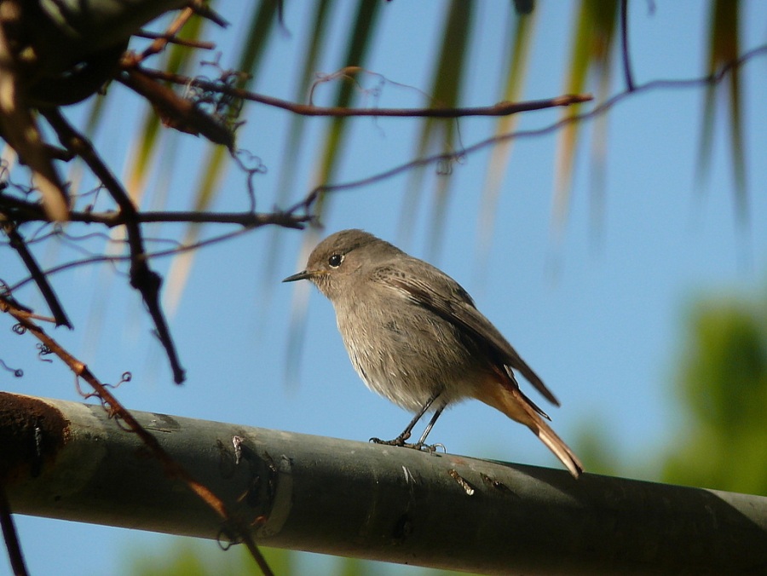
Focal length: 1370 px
1. What's the biggest dimension of the small gray bird near (421,337) (cm)?
The length of the small gray bird near (421,337) is about 13.0 centimetres.
2. How far off is the small gray bird near (421,337) from whoever took this picture (cm)?
In camera coordinates, the small gray bird near (421,337) has a depth of 50.7 centimetres.
